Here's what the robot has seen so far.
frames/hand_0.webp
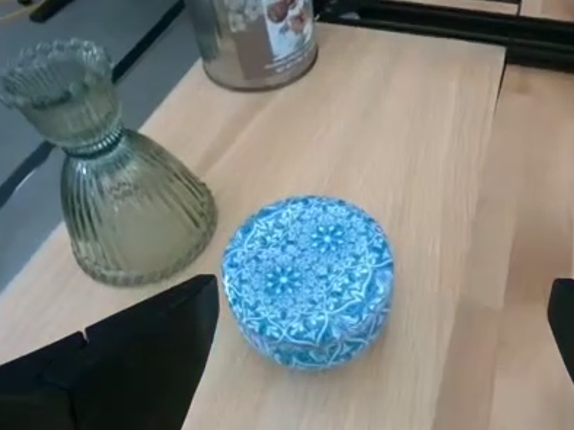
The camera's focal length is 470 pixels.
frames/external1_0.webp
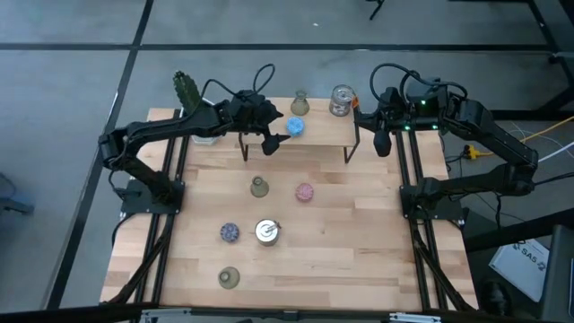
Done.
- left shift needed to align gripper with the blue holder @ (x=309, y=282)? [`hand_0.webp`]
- yes
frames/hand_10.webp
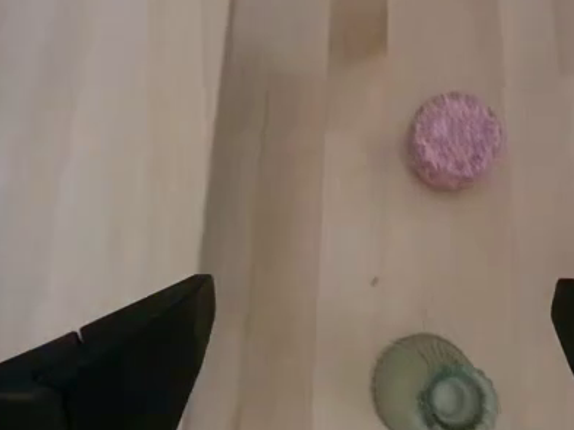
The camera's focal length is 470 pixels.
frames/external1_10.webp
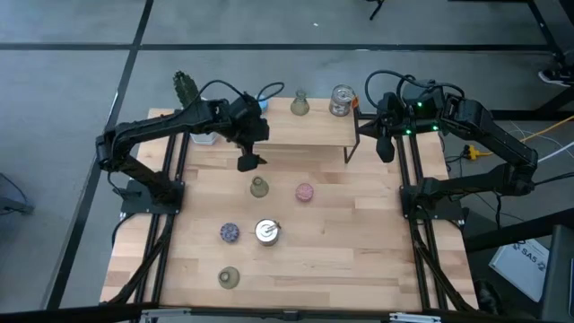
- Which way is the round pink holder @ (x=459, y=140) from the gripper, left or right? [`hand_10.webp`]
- right
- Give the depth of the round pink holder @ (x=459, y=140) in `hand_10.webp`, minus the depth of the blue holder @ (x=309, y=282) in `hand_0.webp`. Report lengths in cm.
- 15.5 cm
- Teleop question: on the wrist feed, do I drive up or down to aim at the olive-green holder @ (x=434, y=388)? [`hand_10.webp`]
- down
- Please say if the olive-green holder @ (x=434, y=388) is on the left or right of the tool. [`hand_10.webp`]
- right
